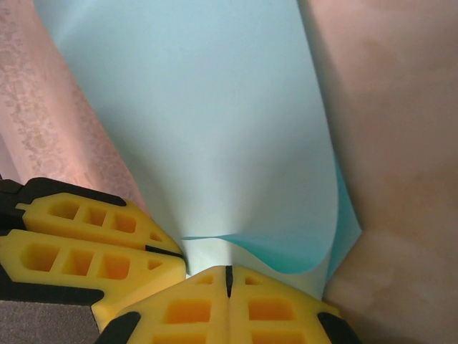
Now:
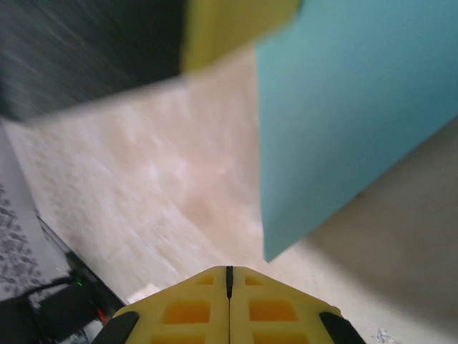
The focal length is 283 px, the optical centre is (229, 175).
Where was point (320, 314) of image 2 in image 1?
on the gripper
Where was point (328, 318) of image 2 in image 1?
on the gripper
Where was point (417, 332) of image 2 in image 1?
out of view
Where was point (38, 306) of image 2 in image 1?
out of view
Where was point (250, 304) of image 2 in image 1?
on the gripper
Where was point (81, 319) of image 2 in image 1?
out of view
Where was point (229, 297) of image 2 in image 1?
on the gripper
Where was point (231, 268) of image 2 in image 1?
on the gripper
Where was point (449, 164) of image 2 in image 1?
out of view
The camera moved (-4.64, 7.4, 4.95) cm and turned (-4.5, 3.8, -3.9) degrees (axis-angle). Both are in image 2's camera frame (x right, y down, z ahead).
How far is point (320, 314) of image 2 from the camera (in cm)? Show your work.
Match in image 1: it moves with the camera, so can't triangulate
Estimated depth ≈ 6.1 cm
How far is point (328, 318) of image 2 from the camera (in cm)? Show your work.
Match in image 1: it moves with the camera, so can't triangulate
Estimated depth ≈ 6.0 cm
